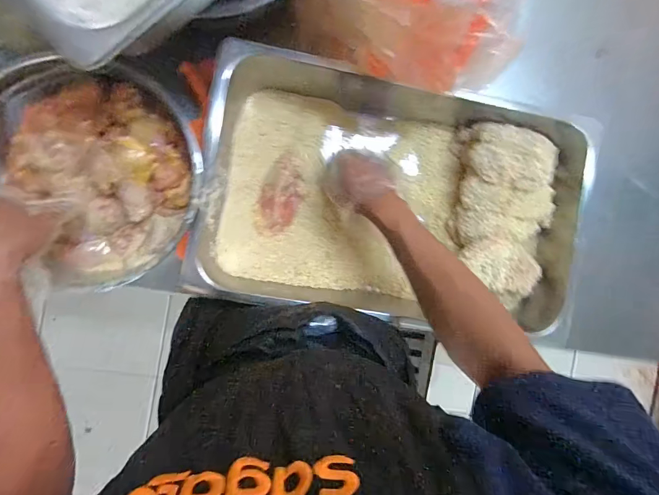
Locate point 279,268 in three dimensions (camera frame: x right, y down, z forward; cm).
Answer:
(-7.3, 3.1, 55.7)

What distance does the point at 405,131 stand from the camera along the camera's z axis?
586 millimetres

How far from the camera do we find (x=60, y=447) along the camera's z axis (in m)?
0.351

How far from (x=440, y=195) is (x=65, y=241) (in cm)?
53.9

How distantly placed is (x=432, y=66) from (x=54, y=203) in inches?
18.15

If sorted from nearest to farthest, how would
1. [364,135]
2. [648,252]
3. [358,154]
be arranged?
1. [358,154]
2. [364,135]
3. [648,252]

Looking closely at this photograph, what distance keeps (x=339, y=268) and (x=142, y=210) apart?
0.929ft

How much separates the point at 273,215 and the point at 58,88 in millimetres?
302

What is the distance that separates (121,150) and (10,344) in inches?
8.96

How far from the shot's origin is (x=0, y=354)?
1.074ft

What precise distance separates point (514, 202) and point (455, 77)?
0.194m

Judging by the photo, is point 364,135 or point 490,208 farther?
point 364,135

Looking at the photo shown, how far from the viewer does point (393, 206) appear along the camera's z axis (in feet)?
1.532

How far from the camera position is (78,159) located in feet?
1.524

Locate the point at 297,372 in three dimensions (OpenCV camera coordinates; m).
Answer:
(-0.031, 0.122, 0.370)

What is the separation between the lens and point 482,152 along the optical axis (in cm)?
52.6

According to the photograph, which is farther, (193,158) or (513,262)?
(513,262)

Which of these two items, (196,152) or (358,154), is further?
(358,154)

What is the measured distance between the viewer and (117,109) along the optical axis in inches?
18.25

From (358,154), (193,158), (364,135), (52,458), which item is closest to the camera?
(52,458)

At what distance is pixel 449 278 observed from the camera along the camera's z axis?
0.414m

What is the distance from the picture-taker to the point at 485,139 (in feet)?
1.712

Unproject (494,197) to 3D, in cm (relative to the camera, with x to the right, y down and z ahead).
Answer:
(23.6, -7.1, 52.9)
